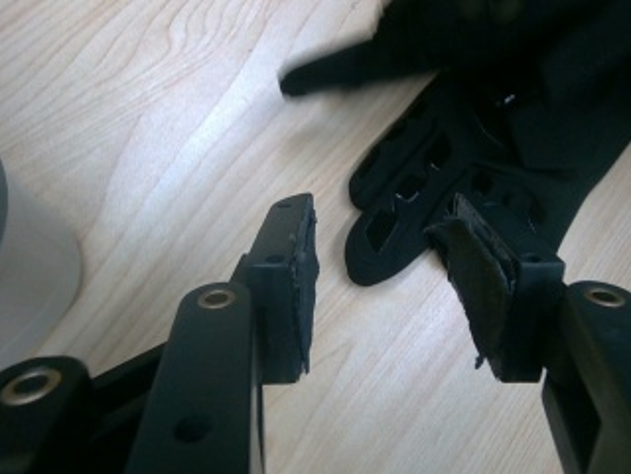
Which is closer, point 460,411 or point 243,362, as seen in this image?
point 243,362

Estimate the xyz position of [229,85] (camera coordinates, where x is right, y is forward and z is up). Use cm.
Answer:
(-3.9, 20.3, 7.0)

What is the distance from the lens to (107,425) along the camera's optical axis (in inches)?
2.61

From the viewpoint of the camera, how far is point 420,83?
8.62 inches

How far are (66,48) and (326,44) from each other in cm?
11.8

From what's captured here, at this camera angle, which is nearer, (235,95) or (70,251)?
(70,251)

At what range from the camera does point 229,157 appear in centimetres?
19.4

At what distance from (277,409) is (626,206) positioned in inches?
8.25

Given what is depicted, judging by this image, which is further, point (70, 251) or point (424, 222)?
point (424, 222)

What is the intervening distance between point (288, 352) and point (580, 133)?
0.202 m

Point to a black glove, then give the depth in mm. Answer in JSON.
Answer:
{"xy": [490, 166], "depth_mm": 195}

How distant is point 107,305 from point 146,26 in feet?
0.421

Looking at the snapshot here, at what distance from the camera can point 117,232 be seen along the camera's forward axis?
180mm

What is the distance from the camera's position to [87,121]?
19.0 cm

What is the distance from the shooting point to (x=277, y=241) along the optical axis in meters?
0.089

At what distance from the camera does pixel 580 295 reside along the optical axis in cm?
7.0

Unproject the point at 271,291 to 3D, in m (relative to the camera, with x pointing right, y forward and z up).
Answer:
(-0.008, 0.081, -0.010)

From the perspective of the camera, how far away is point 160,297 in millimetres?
176
